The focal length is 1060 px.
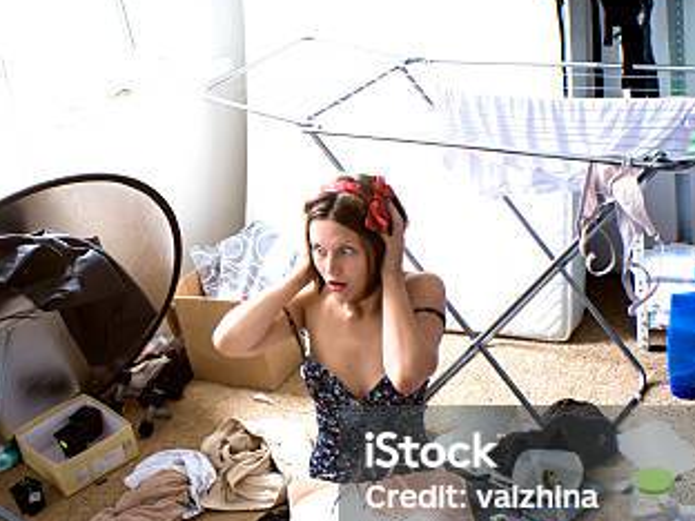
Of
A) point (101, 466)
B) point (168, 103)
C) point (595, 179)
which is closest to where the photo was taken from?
point (595, 179)

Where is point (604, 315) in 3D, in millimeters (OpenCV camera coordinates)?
(732, 160, 3146)

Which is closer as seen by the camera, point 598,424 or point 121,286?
point 121,286

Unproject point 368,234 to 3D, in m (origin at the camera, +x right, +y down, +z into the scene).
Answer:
(0.04, -0.04, 1.89)

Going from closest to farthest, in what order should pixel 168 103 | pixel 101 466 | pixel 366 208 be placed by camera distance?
1. pixel 366 208
2. pixel 101 466
3. pixel 168 103

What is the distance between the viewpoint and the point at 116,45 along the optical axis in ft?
10.4

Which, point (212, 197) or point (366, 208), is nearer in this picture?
point (366, 208)

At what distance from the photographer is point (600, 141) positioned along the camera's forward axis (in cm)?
251

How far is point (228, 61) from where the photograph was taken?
3496 millimetres

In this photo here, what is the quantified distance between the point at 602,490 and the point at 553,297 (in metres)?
0.70

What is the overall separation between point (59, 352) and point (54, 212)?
0.39 m

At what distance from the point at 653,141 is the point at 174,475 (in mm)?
1372

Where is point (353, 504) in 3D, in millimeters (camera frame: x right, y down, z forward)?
(10, 453, 1956)

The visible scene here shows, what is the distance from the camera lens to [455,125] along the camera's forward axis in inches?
104

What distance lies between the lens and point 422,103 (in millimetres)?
3072

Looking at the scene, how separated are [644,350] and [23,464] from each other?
1711 millimetres

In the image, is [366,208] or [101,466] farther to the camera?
[101,466]

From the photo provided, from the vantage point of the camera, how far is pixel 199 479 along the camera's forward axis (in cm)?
261

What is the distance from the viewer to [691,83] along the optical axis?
3.02 metres

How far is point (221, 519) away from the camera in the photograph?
99.0 inches

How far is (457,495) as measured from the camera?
6.62 feet

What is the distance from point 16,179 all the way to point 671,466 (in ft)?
5.88

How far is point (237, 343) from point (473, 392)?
101 cm
